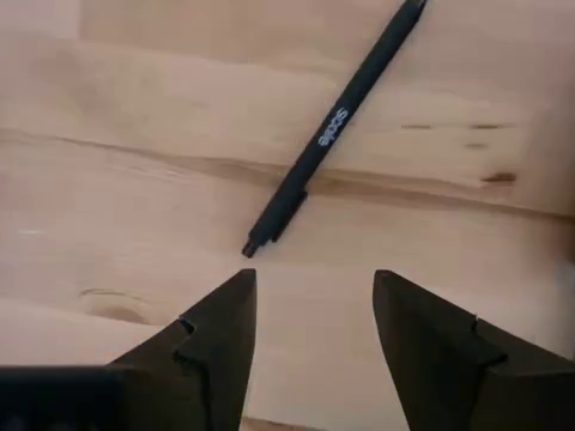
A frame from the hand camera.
viewer distance to the black pen at (331, 127) - 17.9 cm.
line length the black pen at (331, 127) to point (324, 331) - 10.4 cm.
more distant: point (324, 295) or point (400, 298) - Point (324, 295).
line length point (324, 295) to point (5, 56) - 19.6 cm.
camera range to point (276, 308) - 20.3 cm.
point (193, 109) distance to camera - 18.6 cm.
